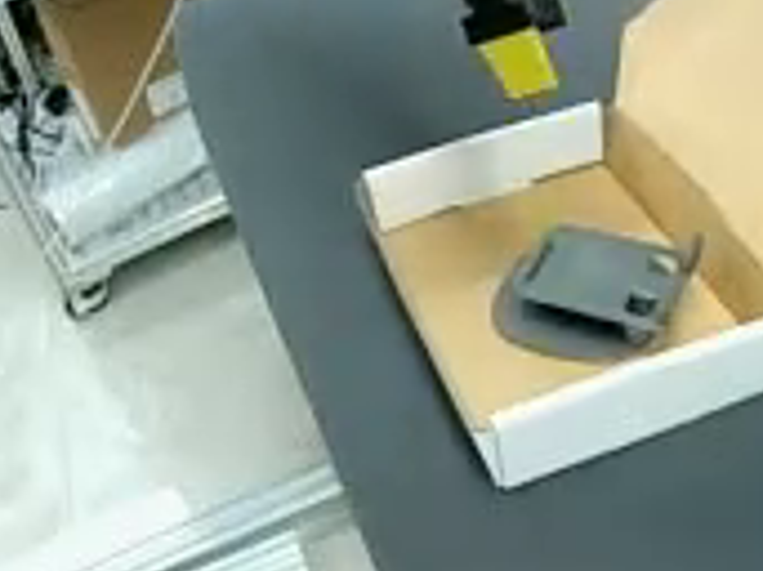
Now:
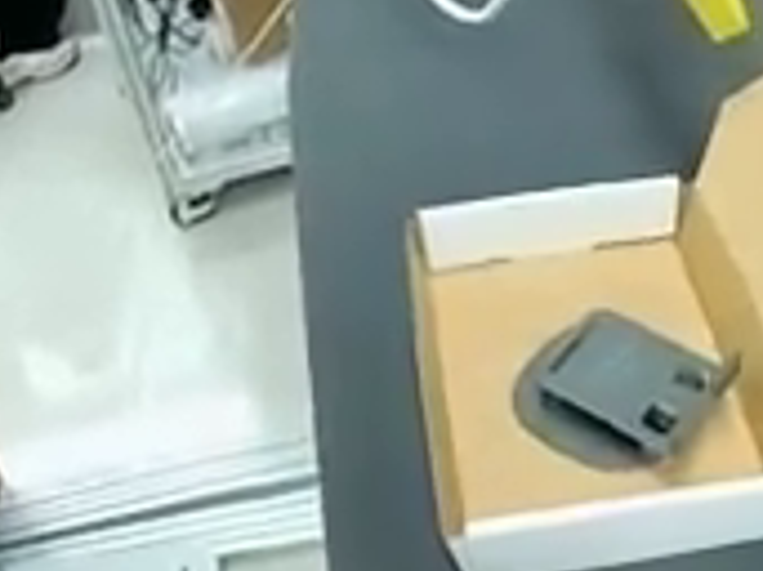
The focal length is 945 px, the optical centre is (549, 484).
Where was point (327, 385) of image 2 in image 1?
[310, 348]
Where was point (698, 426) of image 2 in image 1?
[676, 303]
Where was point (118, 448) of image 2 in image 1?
[62, 544]
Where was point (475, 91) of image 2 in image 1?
[378, 79]
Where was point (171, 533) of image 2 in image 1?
out of view
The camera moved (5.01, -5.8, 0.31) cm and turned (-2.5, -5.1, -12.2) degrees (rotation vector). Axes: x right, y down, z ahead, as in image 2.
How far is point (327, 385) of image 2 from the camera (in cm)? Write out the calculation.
Same point in image 1: (310, 348)
Lens distortion: too large to triangulate
Estimated depth ≈ 45.6 cm
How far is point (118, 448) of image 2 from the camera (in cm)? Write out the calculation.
Same point in image 1: (62, 544)
Lens distortion: too large to triangulate
Estimated depth ≈ 137.6 cm
